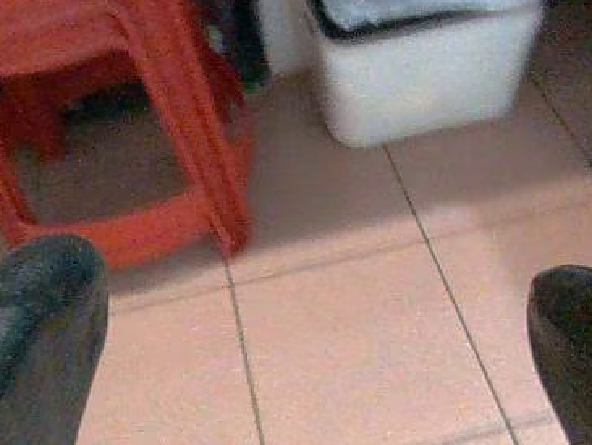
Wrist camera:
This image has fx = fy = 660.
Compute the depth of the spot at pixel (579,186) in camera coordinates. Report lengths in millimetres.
1004 mm
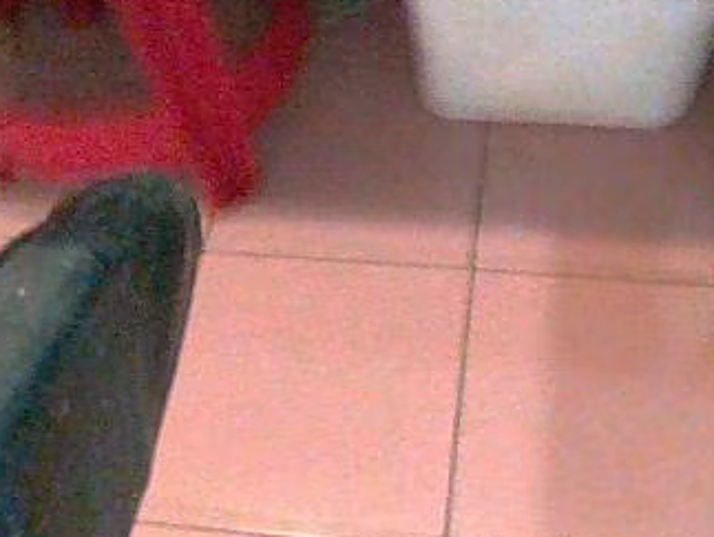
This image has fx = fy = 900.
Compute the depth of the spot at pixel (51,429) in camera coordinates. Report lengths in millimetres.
66 mm
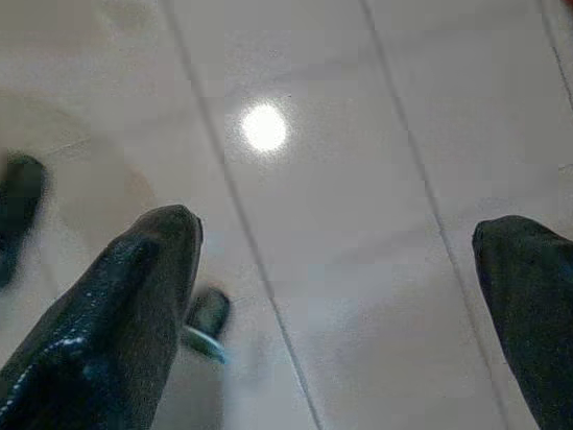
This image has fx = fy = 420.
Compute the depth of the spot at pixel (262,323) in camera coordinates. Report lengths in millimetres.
665 mm
